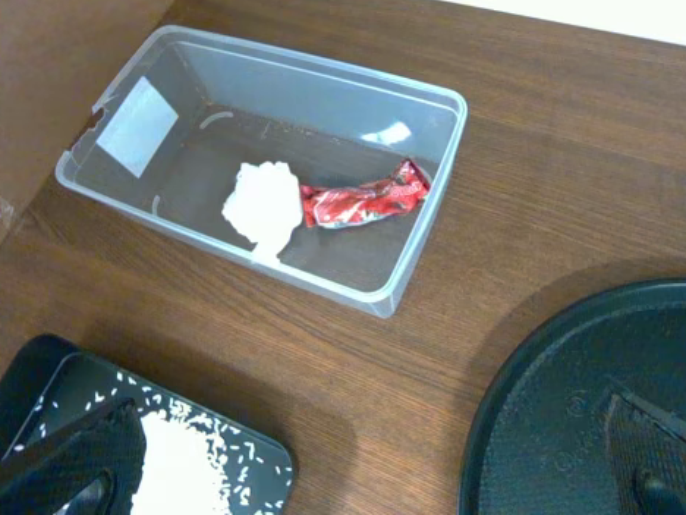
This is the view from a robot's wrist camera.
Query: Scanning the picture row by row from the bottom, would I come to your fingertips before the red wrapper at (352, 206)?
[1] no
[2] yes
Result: 2
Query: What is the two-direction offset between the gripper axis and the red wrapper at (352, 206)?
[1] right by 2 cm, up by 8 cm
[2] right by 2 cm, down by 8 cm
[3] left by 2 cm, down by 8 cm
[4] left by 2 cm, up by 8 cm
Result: 3
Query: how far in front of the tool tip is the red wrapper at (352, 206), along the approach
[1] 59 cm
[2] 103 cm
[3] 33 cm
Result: 3
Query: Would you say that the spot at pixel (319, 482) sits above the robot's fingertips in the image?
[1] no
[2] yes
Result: 1
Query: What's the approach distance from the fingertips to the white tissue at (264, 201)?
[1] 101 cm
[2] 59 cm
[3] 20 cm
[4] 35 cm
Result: 4
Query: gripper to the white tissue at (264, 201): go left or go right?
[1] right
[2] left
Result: 2
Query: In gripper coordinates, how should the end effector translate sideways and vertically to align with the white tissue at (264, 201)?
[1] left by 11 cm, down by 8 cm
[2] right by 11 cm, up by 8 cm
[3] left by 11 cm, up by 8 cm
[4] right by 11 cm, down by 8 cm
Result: 1
